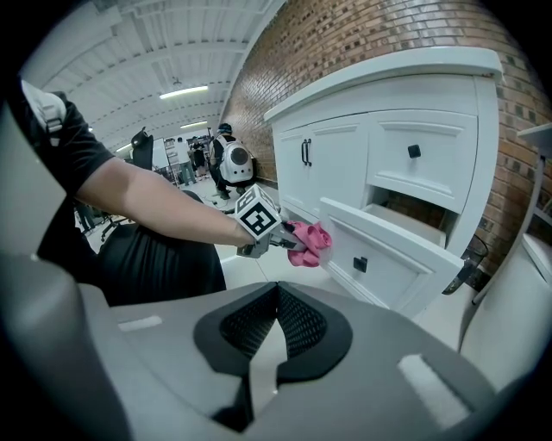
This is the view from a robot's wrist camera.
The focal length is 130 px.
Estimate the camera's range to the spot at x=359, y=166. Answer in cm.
around 37.8 centimeters
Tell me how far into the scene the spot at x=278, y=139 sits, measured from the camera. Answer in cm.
around 76.6 centimeters
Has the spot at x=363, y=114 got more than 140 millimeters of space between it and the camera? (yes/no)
yes
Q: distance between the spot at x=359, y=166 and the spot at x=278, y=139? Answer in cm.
around 58.4 centimeters
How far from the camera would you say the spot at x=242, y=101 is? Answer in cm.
around 227.1 centimeters
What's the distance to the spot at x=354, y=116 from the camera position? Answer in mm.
around 319 millimeters
